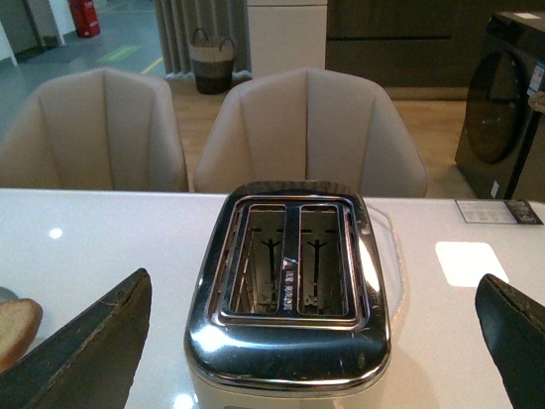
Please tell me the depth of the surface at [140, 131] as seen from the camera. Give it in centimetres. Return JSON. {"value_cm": 94.4}
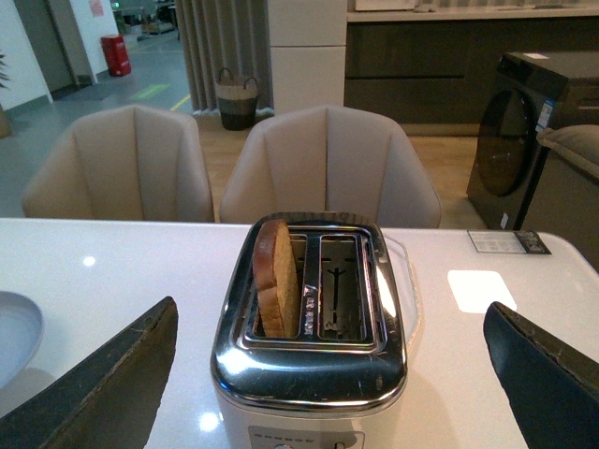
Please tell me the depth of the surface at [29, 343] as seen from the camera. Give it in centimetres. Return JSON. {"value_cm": 42.0}
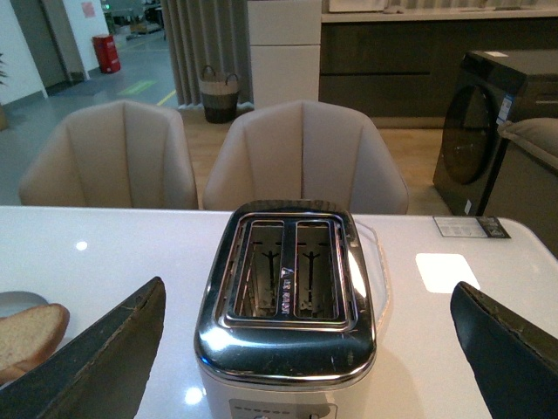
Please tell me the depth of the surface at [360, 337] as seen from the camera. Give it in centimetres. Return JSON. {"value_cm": 27.5}
